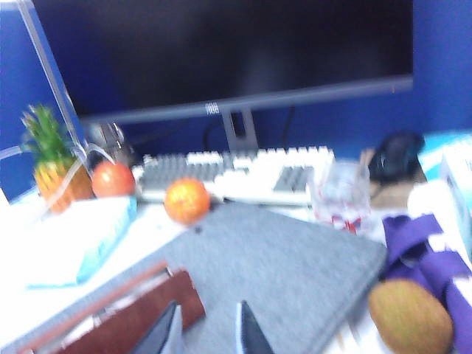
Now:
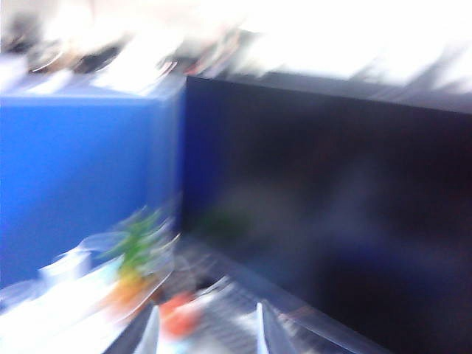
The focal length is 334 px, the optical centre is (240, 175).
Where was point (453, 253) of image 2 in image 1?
out of view
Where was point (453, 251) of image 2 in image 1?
out of view
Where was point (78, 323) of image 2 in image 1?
[24, 234]
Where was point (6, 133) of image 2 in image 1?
out of view
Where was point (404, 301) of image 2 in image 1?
[283, 30]
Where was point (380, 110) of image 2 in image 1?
out of view
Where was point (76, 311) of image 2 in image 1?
[16, 223]
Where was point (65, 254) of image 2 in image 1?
out of view
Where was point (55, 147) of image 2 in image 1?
out of view
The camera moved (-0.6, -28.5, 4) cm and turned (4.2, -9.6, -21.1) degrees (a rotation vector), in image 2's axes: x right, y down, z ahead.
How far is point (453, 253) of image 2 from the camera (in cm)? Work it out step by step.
Same point in image 1: out of view, so can't triangulate
Depth by eye ≈ 38.7 cm
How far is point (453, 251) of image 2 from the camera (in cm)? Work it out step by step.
Same point in image 1: out of view, so can't triangulate
Depth by eye ≈ 38.7 cm
